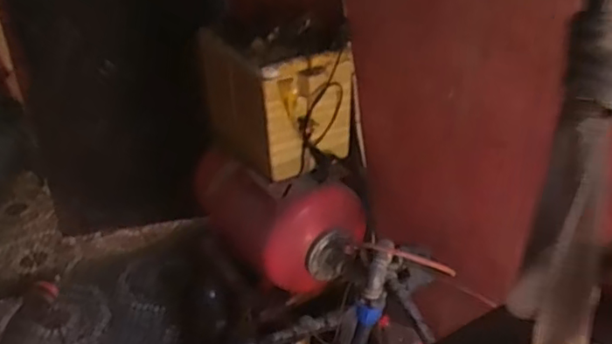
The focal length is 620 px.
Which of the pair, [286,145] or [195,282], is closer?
[286,145]

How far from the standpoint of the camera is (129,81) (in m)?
2.221

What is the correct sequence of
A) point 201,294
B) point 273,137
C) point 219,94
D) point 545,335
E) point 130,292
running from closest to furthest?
1. point 545,335
2. point 273,137
3. point 219,94
4. point 201,294
5. point 130,292

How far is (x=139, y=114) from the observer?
7.606 feet

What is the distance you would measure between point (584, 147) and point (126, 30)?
2.092 m

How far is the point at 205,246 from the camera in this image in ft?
6.699

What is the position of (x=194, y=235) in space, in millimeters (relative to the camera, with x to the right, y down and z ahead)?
(-400, 227, 2220)

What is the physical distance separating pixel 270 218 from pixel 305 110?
286mm

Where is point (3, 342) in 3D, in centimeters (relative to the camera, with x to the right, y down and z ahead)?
(-34.1, 19.3, 69.8)

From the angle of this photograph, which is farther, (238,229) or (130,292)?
(130,292)

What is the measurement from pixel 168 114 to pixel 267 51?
0.984m

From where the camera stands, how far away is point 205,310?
76.34 inches

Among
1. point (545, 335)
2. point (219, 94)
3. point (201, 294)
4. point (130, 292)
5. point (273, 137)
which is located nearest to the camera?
point (545, 335)

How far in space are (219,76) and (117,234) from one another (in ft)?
3.890

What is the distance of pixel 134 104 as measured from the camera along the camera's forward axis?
2.282 meters

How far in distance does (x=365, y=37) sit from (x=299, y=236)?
521 mm

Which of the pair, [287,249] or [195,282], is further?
[195,282]

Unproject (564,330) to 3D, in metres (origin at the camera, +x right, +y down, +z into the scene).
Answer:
(0.102, 0.063, 0.245)

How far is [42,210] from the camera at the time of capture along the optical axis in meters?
2.686

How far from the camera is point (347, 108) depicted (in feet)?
5.052

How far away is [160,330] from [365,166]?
99.5 centimetres

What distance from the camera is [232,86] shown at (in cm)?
159.9

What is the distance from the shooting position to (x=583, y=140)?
197mm
